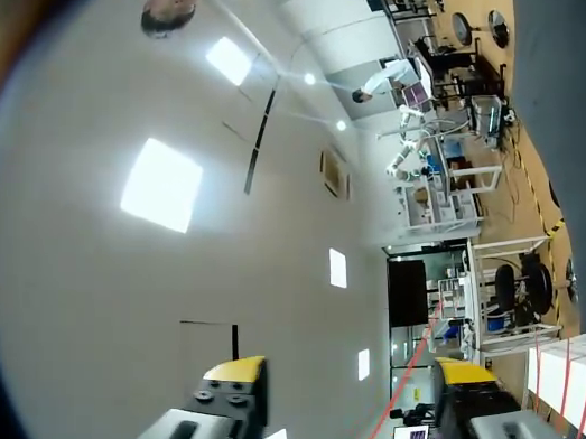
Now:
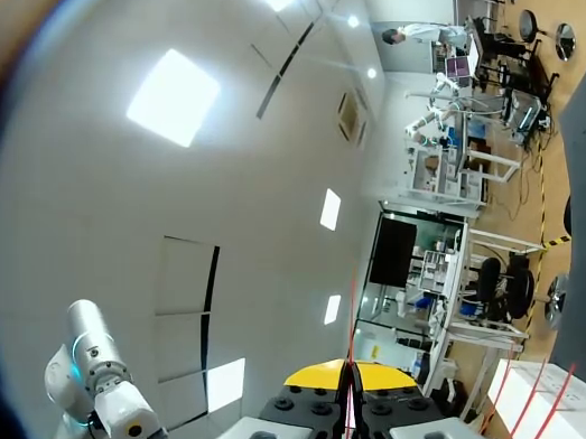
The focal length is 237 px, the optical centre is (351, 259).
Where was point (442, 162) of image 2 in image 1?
[430, 192]
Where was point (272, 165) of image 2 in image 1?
[271, 236]
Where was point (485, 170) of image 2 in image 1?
[473, 185]
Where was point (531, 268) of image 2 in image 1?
[543, 261]
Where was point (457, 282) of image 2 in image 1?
[477, 301]
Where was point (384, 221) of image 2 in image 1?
[392, 265]
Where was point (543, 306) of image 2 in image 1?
[566, 291]
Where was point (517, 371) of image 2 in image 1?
[548, 352]
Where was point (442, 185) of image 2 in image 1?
[437, 214]
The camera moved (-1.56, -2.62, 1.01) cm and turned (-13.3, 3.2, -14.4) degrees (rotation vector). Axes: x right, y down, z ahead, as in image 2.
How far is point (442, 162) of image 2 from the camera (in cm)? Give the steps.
In image 1: (430, 192)
Lens distortion: too large to triangulate
Depth by eye ≈ 410.1 cm
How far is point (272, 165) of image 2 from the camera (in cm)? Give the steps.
In image 1: (271, 236)
Lens distortion: too large to triangulate
Depth by eye ≈ 224.8 cm
